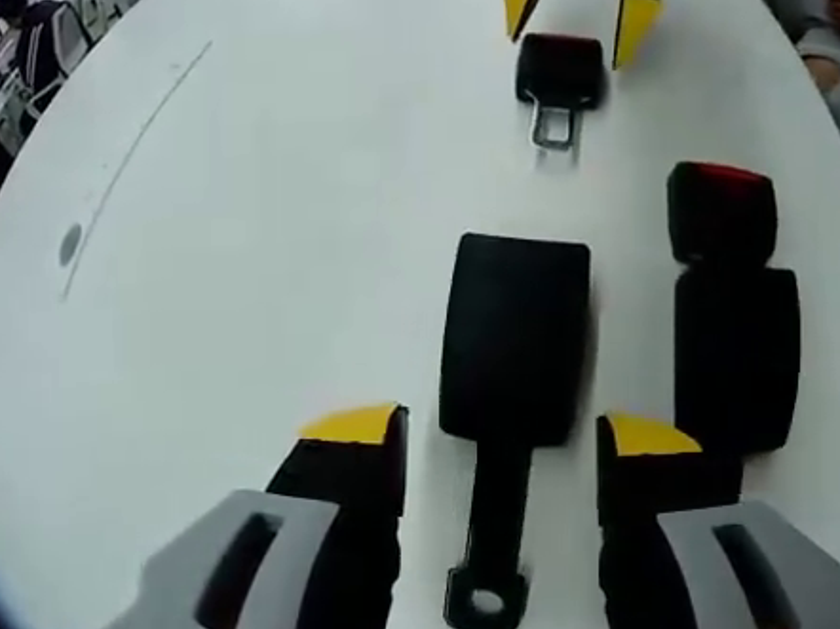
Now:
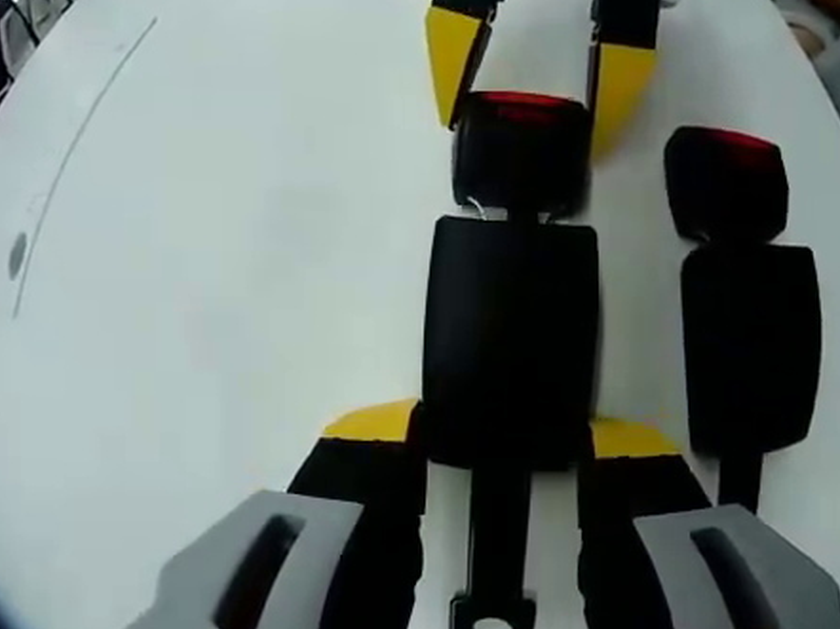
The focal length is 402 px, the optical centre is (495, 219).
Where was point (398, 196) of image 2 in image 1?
[431, 209]
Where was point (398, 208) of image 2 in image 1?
[430, 218]
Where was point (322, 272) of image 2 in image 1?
[361, 269]
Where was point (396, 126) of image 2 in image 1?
[432, 148]
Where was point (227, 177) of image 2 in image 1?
[281, 184]
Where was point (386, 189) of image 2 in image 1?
[421, 202]
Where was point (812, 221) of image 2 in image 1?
[811, 241]
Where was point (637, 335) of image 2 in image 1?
[632, 338]
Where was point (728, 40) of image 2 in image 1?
[741, 74]
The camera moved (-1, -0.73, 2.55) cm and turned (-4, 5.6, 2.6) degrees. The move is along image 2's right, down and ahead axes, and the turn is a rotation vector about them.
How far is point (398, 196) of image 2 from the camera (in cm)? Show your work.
Same point in image 1: (431, 209)
Lens distortion: small
With the camera's turn undone = (431, 209) rotated by (4, -5.6, -2.6) degrees = (389, 184)
Parallax in y = 184 - 196 = -12 px
Pixels from centre = 184 - 219 = -35 px
Depth = (focal length · move down - pixels from centre · move ahead) / parallax = (402 · (-0.73) - (-35) · 2.55) / (-12) = (-293.46 - (-89.25)) / (-12) = -204.21 / (-12) = 17.0 cm
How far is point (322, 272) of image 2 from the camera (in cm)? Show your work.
Same point in image 1: (361, 269)
Lens distortion: too large to triangulate
Estimated depth ≈ 15.3 cm
